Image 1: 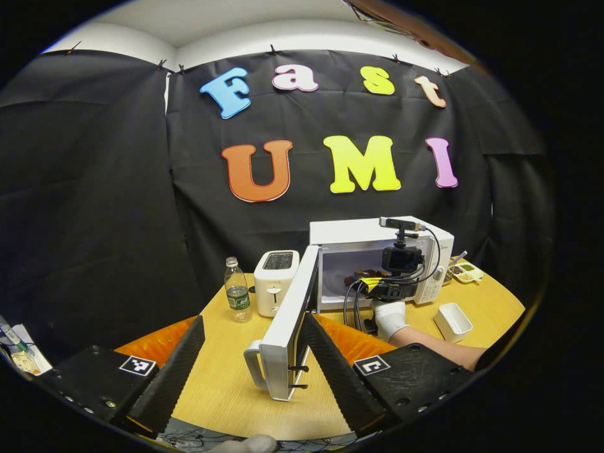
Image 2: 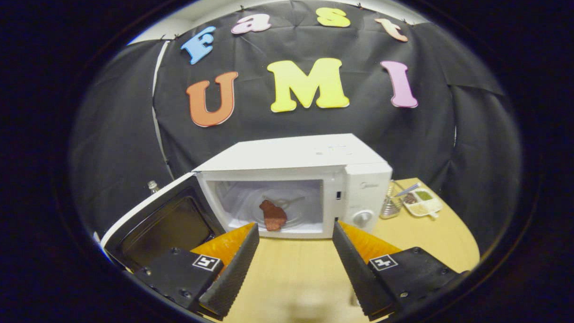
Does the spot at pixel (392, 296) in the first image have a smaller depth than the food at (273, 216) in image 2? yes
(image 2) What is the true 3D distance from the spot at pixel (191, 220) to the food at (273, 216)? 23.2 cm
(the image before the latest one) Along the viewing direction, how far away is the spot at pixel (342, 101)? 79.1 cm
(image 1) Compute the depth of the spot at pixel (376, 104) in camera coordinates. 79.8 cm
